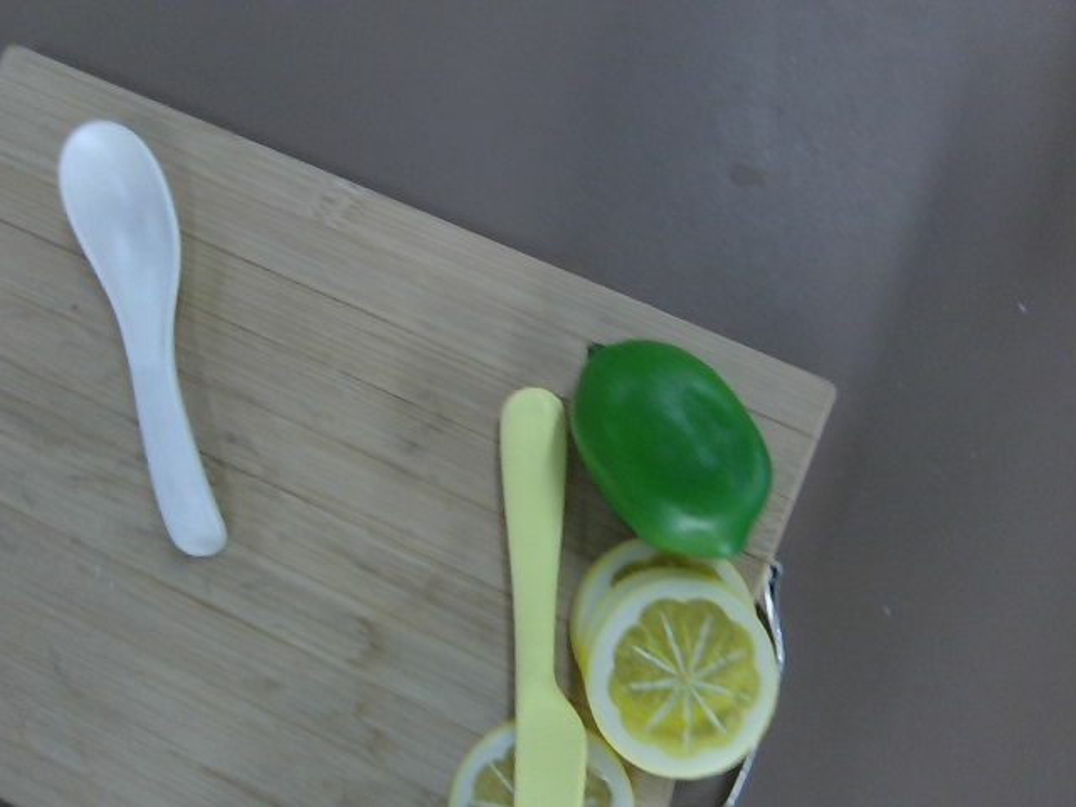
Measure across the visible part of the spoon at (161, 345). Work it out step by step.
Actual size ≈ 15.2 cm
Edges: (91, 121), (224, 541)
Apparent size = √((224 - 91)² + (541 - 121)²) = 441 px
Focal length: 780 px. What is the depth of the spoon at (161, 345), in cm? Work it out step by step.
Distance = focal length · actual size / apparent size = 780 · 15.2 / 441 = 26.9 cm
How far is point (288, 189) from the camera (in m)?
0.285
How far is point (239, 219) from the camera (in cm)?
28.4
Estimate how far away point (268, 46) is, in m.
0.300
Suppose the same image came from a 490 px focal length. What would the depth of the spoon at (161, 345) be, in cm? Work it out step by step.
Distance = focal length · actual size / apparent size = 490 · 15.2 / 441 = 16.9 cm
